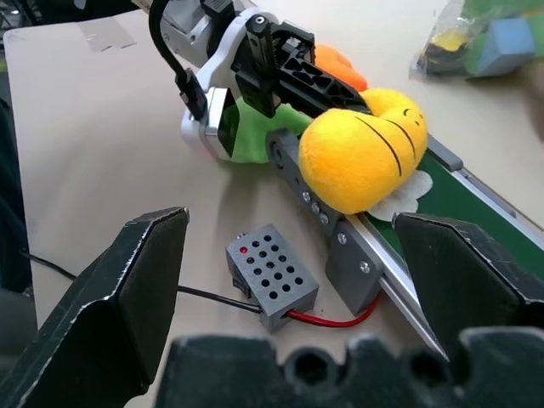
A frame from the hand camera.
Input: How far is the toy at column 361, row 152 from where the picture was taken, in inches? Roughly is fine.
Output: 7 in
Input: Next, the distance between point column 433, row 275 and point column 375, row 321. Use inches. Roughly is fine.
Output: 7 in
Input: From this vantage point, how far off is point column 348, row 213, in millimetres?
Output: 202 mm
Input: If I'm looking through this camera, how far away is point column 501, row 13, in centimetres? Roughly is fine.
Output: 38 cm
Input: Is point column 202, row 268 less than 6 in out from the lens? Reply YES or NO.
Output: NO
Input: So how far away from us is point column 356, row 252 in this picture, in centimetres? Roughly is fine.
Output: 20 cm
